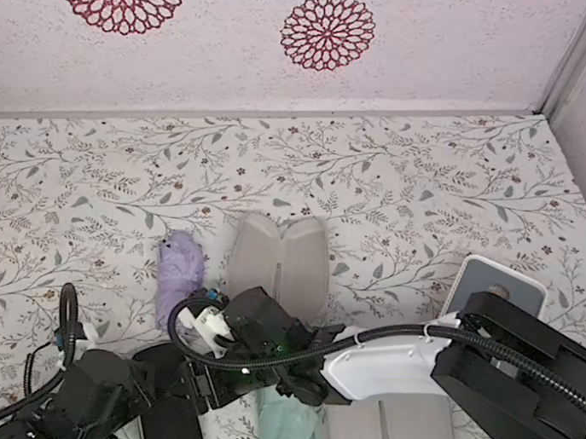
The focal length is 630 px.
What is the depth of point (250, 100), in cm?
127.1
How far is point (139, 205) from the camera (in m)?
1.107
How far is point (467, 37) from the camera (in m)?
1.158
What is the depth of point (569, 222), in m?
1.089
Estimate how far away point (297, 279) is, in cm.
100.7
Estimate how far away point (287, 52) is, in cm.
118.3
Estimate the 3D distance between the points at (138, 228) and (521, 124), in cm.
76.5
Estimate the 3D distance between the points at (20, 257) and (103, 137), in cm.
28.6
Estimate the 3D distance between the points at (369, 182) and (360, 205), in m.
0.055
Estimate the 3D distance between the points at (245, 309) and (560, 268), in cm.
59.6
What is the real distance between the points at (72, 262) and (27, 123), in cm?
34.3
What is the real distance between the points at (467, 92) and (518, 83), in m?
0.099
